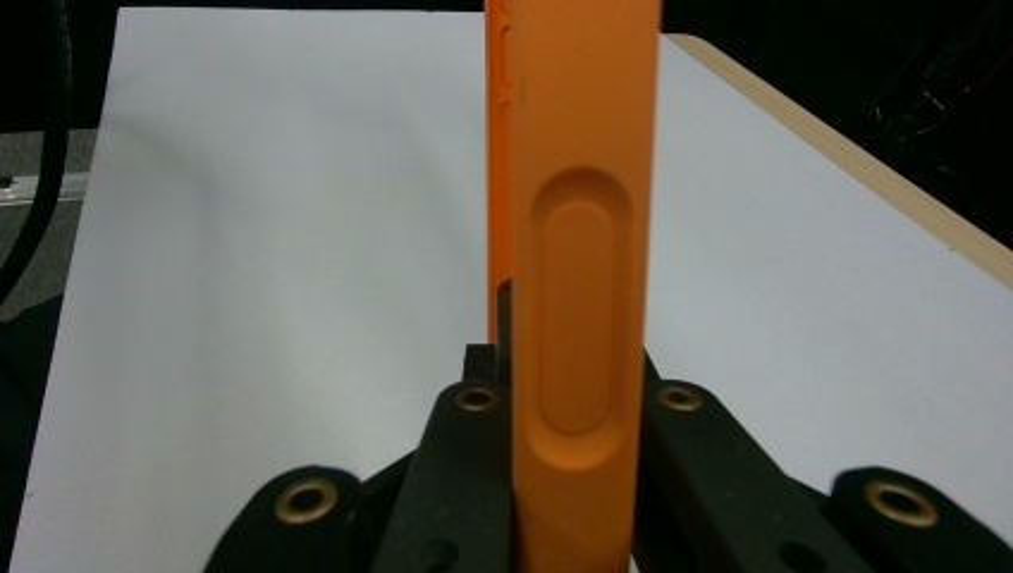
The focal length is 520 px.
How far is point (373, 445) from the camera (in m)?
0.19
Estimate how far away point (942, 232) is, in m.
0.40
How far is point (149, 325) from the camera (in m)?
0.22
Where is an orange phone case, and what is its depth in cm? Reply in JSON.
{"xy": [586, 41], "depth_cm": 4.4}
